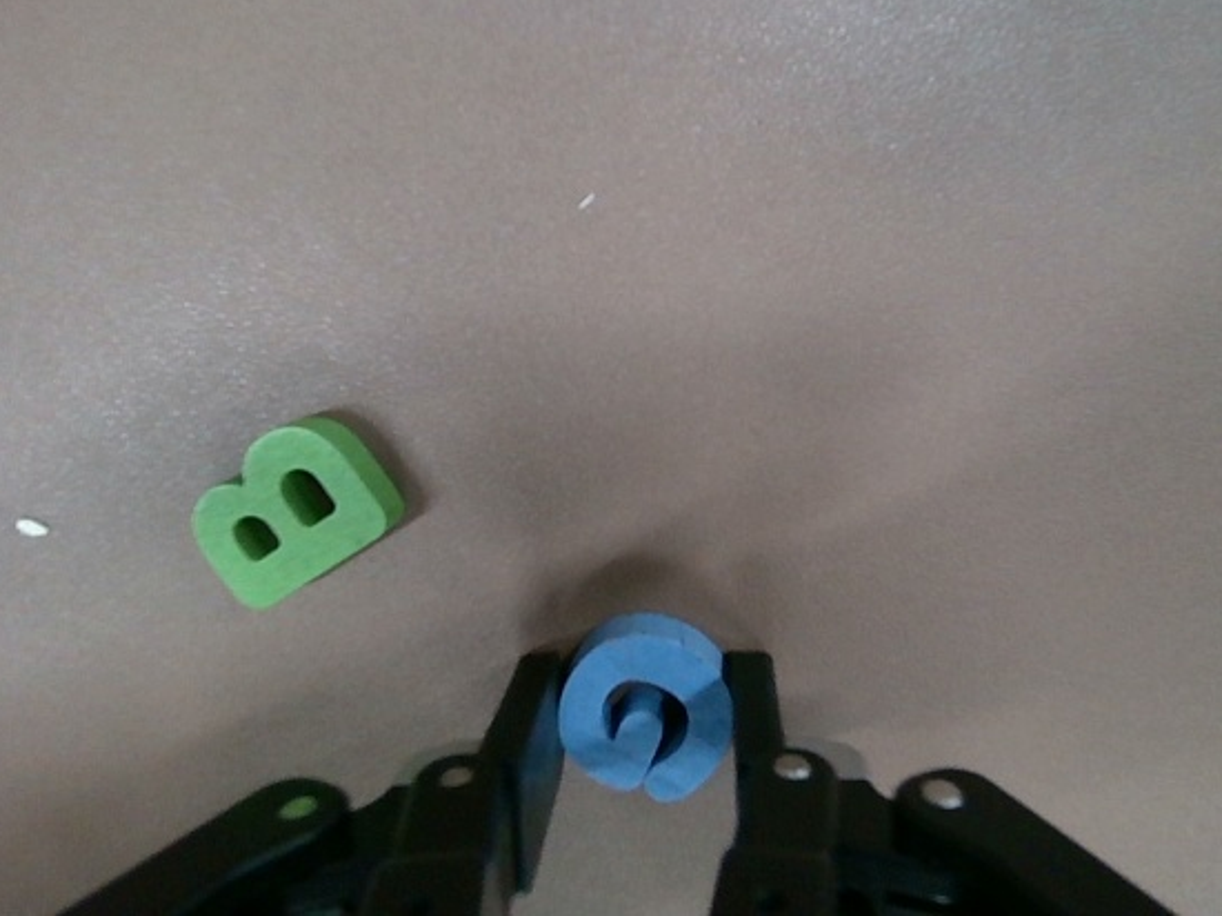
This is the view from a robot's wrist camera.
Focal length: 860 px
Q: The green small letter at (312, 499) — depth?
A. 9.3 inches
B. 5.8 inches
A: B
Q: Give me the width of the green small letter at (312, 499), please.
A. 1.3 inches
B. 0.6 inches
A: A
